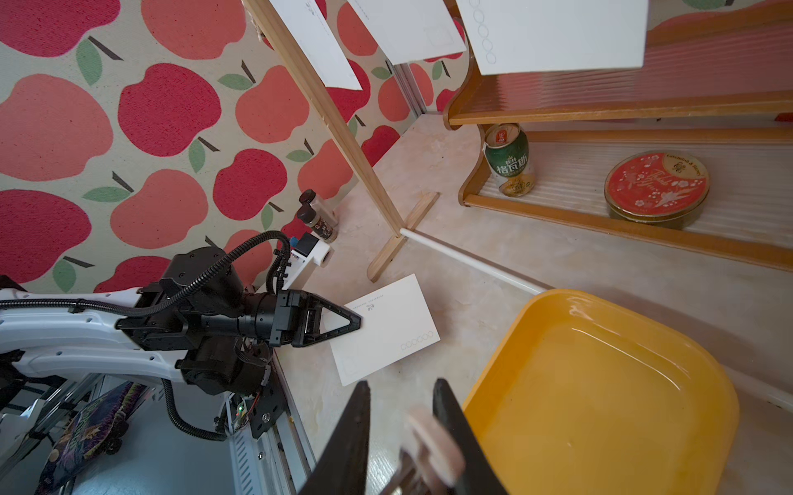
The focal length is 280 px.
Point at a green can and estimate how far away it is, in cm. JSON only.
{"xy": [510, 167], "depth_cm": 43.5}
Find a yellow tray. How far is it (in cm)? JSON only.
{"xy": [601, 404], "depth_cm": 28.3}
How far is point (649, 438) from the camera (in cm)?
25.4
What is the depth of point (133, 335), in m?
0.324
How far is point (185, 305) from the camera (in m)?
0.312
